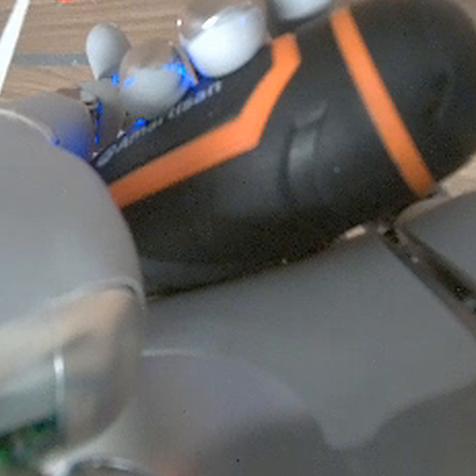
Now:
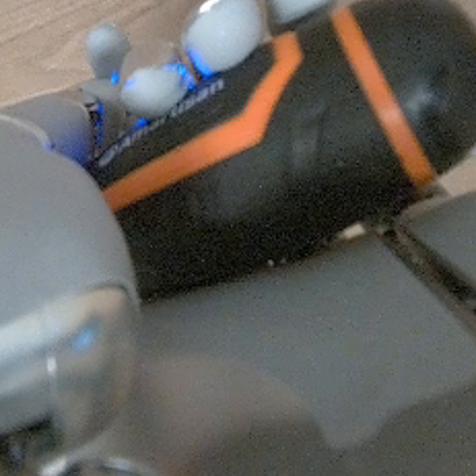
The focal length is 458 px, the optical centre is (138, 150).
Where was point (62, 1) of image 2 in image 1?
out of view
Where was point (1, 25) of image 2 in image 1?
out of view
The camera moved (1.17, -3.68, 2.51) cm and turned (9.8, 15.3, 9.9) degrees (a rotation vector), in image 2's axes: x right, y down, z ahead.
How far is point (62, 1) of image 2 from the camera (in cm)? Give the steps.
In image 1: out of view, so can't triangulate
Estimated depth ≈ 27.7 cm
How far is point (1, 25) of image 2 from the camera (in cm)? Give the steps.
In image 1: out of view, so can't triangulate
Estimated depth ≈ 30.7 cm
